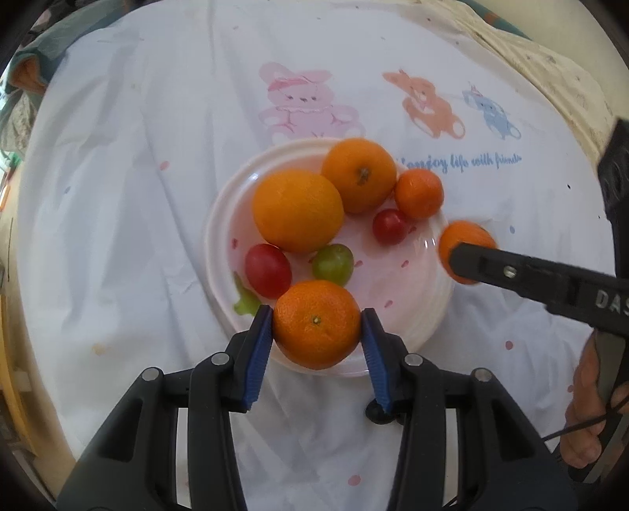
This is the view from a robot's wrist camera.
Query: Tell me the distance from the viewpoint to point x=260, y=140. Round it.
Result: 21 cm.
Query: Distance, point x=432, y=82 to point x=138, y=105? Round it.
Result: 42 cm.
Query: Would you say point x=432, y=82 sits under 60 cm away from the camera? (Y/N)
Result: Y.
